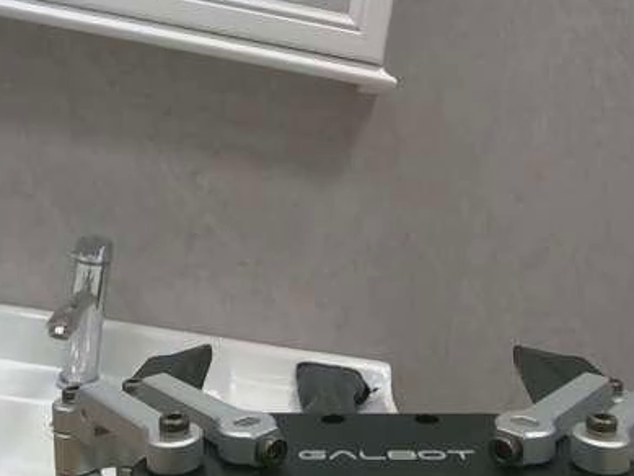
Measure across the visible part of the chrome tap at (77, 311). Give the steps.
Actual span ≈ 4.8 cm
Endpoints: (57, 309), (102, 314)
Span in the image = √((102 - 57)² + (314 - 309)²) = 45 px
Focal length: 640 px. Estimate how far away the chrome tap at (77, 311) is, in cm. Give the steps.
Distance = focal length × actual span / span in the image = 640 × 4.8 / 45 = 68.3 cm
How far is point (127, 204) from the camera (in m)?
0.75
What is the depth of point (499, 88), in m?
0.77
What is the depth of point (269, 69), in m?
0.75
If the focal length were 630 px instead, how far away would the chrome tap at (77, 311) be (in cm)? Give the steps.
Distance = focal length × actual span / span in the image = 630 × 4.8 / 45 = 67.2 cm
